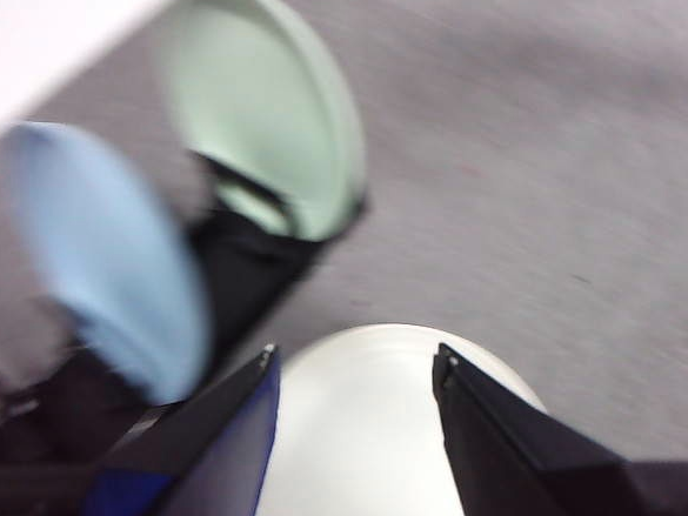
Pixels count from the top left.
What is the distance between pixel <570, 221> and pixel <538, 213>, measured point to point in centimetres? Round it. Say it as you would aloud.
Answer: Three centimetres
What depth would a depth sensor at the camera report for pixel <570, 221> in centimetres? Round it. Say it as you would aloud.
Answer: Forty-three centimetres
distance from pixel <681, 86> to pixel <495, 27> in centimetres? Round it. Say it as you would aloud.
Answer: Twenty centimetres
How far apart, point to point, are pixel <575, 154> and pixel <575, 273> in centimetres? Round it. Say it as you would aloud.
Answer: Twelve centimetres
Would pixel <538, 213> be more than 84 centimetres from the camera in this shot? True or false?
Answer: False
quick check: pixel <495, 27> or pixel <94, 188> closer to cam?
Answer: Pixel <94, 188>
Distance to pixel <575, 154> exceeds distance to pixel <575, 273> by how much in centimetres? Round it. Say it as you would aloud.
Answer: Six centimetres
How far is pixel <681, 86> from where the picture was taken in centimetres? Round it. Say it as you would aloud.
Answer: Forty-eight centimetres
